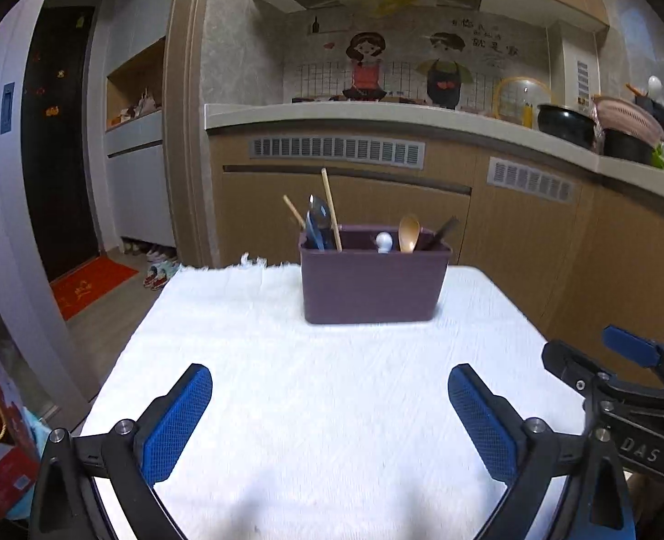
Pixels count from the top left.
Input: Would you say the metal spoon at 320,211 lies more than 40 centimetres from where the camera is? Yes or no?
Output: No
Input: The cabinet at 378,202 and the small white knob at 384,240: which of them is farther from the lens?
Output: The farther one is the cabinet.
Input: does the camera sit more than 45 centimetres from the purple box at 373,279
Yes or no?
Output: No
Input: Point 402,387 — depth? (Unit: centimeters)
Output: I'd say 26.7 centimetres.
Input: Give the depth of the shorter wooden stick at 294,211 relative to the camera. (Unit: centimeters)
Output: 37.2 centimetres.
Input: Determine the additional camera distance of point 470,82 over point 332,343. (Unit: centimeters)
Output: Estimated 66.2 centimetres.
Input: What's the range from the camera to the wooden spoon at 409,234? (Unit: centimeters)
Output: It's 37.6 centimetres away.
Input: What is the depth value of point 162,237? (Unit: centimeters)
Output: Close to 155.1 centimetres.
